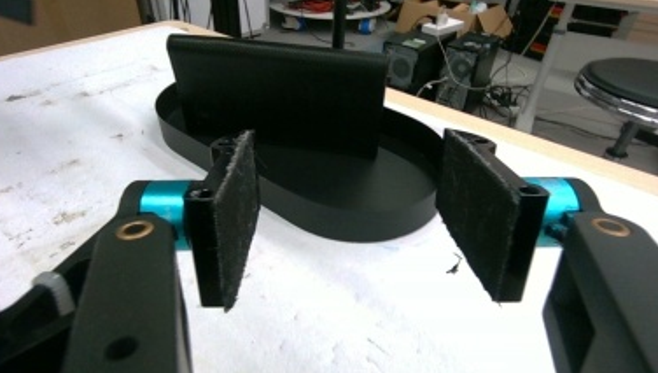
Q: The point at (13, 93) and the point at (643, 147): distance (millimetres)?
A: 2096
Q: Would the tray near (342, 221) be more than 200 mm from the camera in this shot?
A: yes
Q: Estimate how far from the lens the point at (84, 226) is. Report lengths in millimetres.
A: 266
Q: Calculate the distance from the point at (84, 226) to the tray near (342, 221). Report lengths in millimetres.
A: 183
